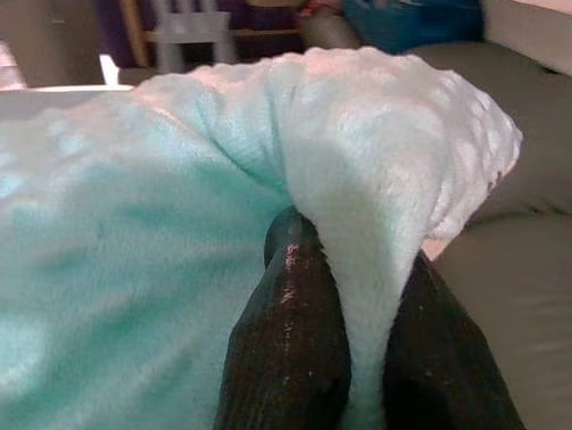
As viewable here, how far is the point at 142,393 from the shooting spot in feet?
0.28

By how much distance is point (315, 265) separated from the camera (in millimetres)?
65

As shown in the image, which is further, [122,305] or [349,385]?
[122,305]

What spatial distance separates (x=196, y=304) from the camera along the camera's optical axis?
0.10m

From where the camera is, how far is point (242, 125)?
0.10 m

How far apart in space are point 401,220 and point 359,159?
0.01m

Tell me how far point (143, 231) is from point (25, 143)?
64mm

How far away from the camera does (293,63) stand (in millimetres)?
117

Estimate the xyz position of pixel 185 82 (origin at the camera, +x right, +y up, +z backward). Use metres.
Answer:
(-0.030, 0.040, -0.138)

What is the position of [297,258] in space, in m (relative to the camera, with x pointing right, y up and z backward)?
(0.002, -0.006, -0.066)

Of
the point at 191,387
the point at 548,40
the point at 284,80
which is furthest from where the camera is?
the point at 548,40

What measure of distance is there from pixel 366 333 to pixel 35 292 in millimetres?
69

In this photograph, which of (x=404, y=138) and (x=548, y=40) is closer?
(x=404, y=138)

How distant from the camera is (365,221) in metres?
0.07

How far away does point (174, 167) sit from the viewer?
0.11 meters

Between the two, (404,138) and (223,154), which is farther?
(223,154)

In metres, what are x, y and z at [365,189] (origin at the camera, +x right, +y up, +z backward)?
(0.012, 0.004, -0.068)

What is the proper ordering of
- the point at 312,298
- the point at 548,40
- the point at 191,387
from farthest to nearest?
1. the point at 548,40
2. the point at 191,387
3. the point at 312,298

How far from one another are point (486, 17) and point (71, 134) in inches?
40.62

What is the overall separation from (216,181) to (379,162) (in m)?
0.05

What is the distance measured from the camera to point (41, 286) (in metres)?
0.10

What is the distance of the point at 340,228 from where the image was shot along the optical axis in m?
0.07
